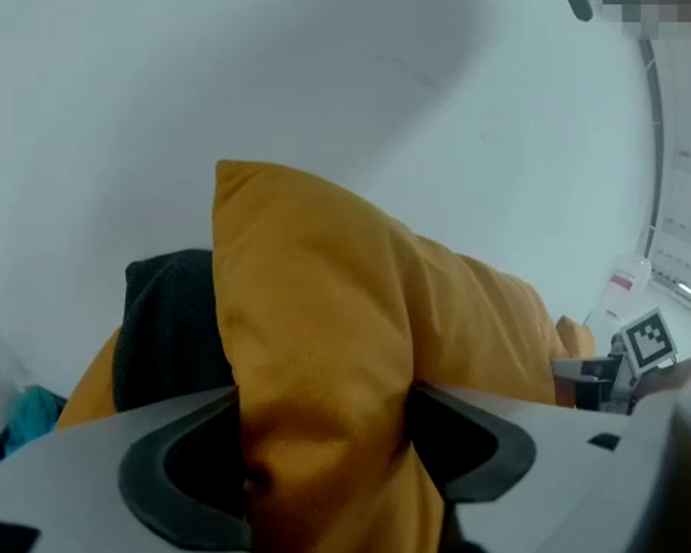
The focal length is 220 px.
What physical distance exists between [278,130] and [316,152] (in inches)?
1.74

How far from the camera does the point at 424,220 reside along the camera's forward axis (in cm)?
29.2

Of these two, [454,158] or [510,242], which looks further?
[510,242]

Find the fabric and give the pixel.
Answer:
(312, 342)

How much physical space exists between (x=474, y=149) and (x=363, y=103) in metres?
0.18

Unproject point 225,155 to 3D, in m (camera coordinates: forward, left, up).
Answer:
(0.181, 0.114, 0.117)

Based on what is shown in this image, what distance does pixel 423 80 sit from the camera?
0.21m

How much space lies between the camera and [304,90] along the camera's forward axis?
17.8 cm

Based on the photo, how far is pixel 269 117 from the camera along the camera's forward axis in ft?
0.59

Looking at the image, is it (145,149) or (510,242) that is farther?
(510,242)

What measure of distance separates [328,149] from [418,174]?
4.68 inches

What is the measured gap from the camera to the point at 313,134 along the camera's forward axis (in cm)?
20.1

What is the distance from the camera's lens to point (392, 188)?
25.6 centimetres

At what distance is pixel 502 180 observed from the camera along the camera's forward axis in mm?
313

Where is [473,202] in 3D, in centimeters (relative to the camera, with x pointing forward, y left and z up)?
(31.0, -19.7, 11.3)

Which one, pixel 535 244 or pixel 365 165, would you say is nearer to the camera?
pixel 365 165

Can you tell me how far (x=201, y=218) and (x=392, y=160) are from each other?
0.717ft

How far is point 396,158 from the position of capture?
24.1 centimetres
